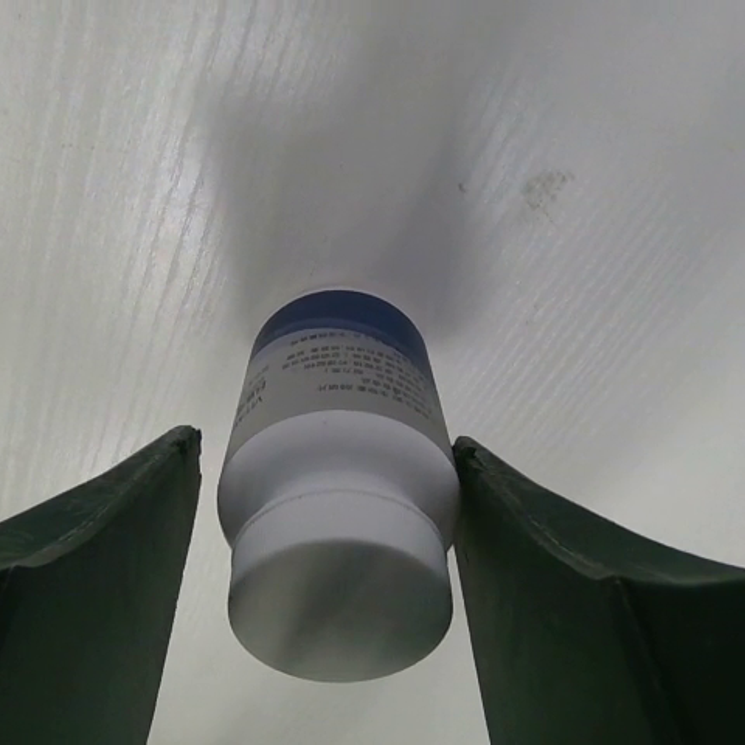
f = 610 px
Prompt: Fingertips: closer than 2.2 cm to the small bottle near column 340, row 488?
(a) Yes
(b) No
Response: b

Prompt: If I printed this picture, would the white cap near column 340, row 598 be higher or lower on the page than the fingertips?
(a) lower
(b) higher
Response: a

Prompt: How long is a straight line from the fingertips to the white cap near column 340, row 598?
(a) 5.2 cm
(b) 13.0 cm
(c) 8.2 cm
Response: a

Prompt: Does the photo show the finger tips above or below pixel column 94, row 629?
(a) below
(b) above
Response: b

